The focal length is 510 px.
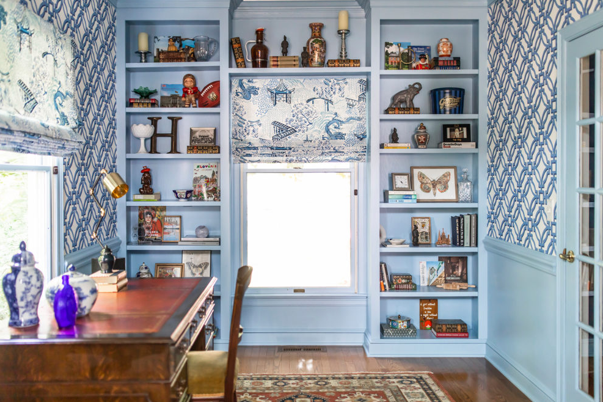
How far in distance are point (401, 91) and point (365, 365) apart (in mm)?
2127

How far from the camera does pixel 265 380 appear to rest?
3.42 metres

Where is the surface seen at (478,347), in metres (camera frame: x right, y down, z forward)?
(1.39, 1.15, 3.98)

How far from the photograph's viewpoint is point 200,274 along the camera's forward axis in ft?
13.6

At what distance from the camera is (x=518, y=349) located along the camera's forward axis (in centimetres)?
341

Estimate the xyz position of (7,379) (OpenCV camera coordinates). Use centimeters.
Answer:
(-99, 60, 169)

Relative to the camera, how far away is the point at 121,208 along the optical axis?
13.0 ft

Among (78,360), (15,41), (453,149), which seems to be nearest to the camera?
(78,360)

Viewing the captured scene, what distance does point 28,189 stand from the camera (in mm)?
2622

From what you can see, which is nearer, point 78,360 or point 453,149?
point 78,360

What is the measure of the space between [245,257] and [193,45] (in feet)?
5.86

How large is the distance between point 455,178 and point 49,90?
117 inches

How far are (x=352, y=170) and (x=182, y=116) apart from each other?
1.48 m

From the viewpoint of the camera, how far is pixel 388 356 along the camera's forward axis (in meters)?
3.95

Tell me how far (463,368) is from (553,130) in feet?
6.03

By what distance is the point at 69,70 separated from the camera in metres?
2.88

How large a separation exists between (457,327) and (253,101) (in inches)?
95.6

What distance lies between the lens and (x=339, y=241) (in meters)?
4.30

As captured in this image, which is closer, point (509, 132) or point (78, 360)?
point (78, 360)

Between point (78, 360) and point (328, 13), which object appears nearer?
point (78, 360)

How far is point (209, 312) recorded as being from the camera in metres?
2.66

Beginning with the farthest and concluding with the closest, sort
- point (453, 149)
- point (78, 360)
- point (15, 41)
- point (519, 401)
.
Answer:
point (453, 149) > point (519, 401) > point (15, 41) > point (78, 360)

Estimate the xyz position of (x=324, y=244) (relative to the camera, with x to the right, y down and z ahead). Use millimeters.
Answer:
(198, 367, 4300)
